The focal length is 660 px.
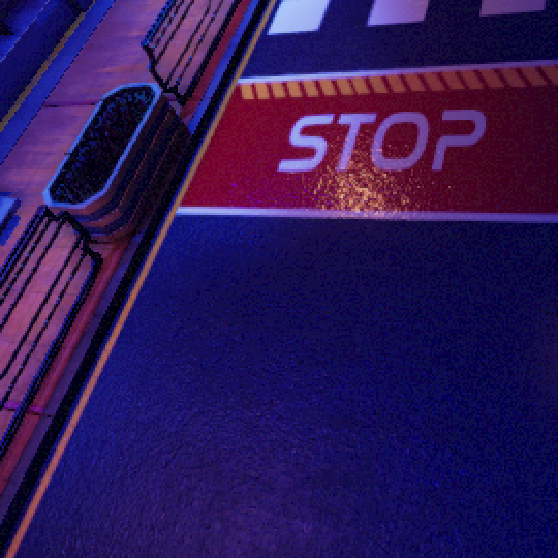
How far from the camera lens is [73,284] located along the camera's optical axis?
913 cm

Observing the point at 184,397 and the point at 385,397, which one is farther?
the point at 184,397

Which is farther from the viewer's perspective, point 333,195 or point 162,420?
point 333,195

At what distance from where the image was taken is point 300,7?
11015mm

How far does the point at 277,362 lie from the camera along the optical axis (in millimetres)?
7546

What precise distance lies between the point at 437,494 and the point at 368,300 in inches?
85.7

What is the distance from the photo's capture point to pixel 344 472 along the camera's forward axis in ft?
21.8

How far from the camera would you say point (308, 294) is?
7.85 m

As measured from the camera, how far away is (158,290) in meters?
8.77

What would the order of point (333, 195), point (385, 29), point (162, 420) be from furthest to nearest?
point (385, 29), point (333, 195), point (162, 420)

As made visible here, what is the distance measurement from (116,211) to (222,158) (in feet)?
5.78

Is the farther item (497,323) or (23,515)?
(23,515)

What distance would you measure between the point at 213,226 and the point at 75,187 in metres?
1.83

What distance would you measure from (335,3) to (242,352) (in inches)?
251

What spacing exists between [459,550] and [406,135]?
196 inches

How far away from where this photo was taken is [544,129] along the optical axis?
774 centimetres

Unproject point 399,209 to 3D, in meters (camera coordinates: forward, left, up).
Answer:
(7.97, -1.50, 0.88)

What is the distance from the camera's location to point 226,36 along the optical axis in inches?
433

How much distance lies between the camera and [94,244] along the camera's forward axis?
938 cm

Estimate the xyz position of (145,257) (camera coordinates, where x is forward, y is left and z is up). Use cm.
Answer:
(917, 173, 36)

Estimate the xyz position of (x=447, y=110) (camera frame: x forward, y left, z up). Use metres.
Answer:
(8.51, -2.29, 2.29)

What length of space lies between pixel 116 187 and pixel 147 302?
1.53 m

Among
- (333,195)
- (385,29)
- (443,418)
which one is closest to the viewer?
(443,418)
